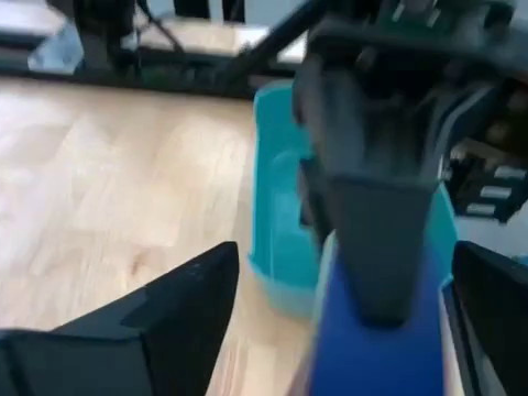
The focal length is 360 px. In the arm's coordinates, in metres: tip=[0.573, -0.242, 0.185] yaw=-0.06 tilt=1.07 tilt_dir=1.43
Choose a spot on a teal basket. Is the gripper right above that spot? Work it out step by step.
Teal basket: at (277, 198)
Where the gripper would land: (344, 263)
Gap right in the picture ≈ -0.021 m
Gap up in the picture ≈ 0.175 m
Picture right, in the arm's axes = (cos(yaw), sin(yaw)) = (cos(-0.06), sin(-0.06)) = (0.998, -0.060)
Picture up, in the arm's axes = (-sin(yaw), cos(yaw)) = (0.060, 0.998)
Move = gap right * picture right + gap up * picture up = -0.021 * (0.998, -0.060) + 0.175 * (0.060, 0.998) = (-0.010, 0.176) m
New position = tip + move = (0.573, -0.242) + (-0.010, 0.176) = (0.563, -0.066) m
Distance to move = sqrt((-0.010)^2 + 0.176^2) = 0.176 m
Lined up (within 0.02 m)? 0.176 >= 0.02, so no
